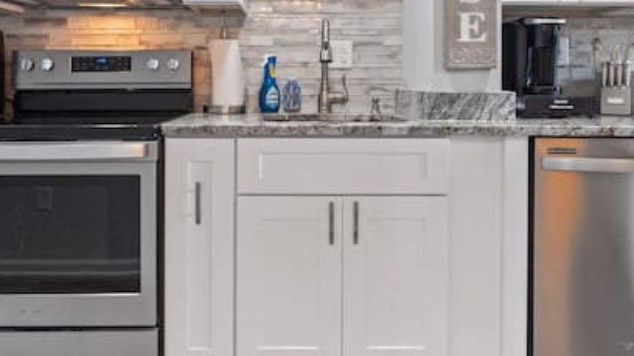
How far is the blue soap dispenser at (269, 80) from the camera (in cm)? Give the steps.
Opposite edges: (269, 55), (269, 113)
Physical span ≈ 24.8 cm
Span in pixels = 113 − 55 = 58 px
Focal length ≈ 680 px
Depth = focal length × physical span / span in pixels = 680 × 24.8 / 58 = 290.8 cm
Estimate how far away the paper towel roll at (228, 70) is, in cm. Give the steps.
Opposite edges: (225, 38), (227, 109)
Physical span ≈ 29.9 cm
Span in pixels = √((227 − 225)² + (109 − 38)²) = 71 px
Depth = focal length × physical span / span in pixels = 680 × 29.9 / 71 = 286.4 cm
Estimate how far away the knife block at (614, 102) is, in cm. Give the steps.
Opposite edges: (599, 100), (632, 100)
Physical span ≈ 13.6 cm
Span in pixels = 632 − 599 = 33 px
Depth = focal length × physical span / span in pixels = 680 × 13.6 / 33 = 280.2 cm
